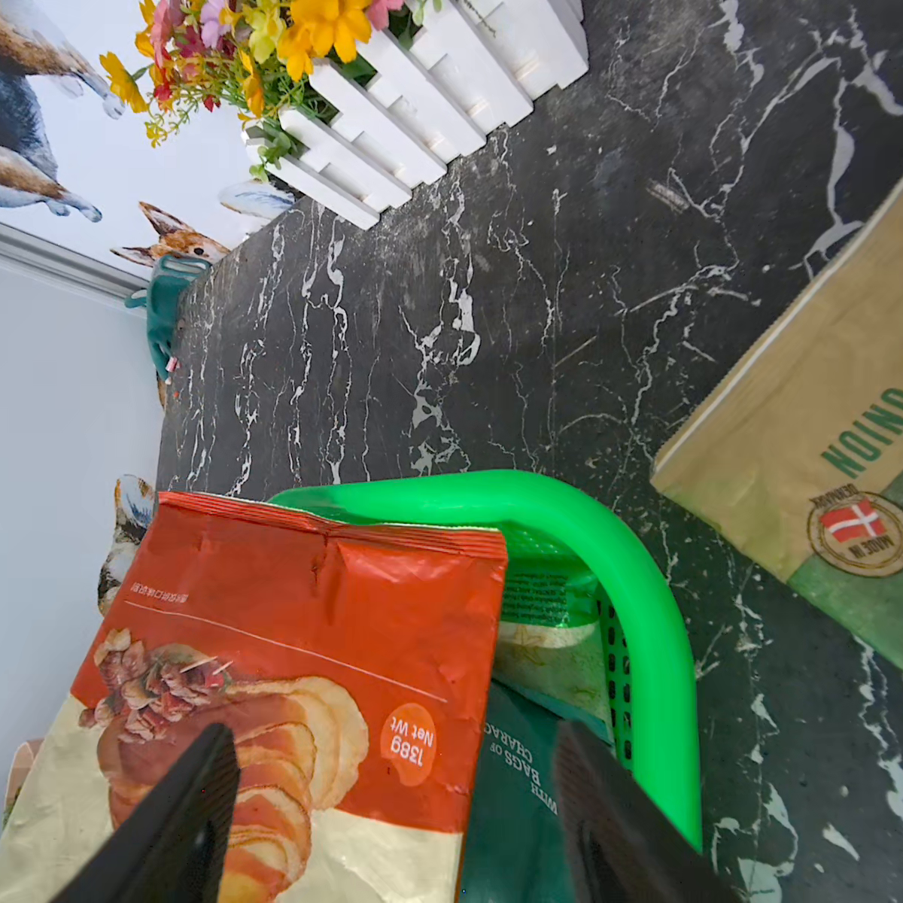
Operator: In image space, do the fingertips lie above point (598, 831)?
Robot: Yes.
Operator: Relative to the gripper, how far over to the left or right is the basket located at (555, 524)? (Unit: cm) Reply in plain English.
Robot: Estimate: 5.6 cm right.
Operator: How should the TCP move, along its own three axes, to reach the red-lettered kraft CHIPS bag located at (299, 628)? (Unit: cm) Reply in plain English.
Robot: In the end effector's own frame, reaching the red-lettered kraft CHIPS bag located at (299, 628) takes a move of 4.2 cm left, 6.6 cm down and 9.6 cm forward.
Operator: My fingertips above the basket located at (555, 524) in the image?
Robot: No.
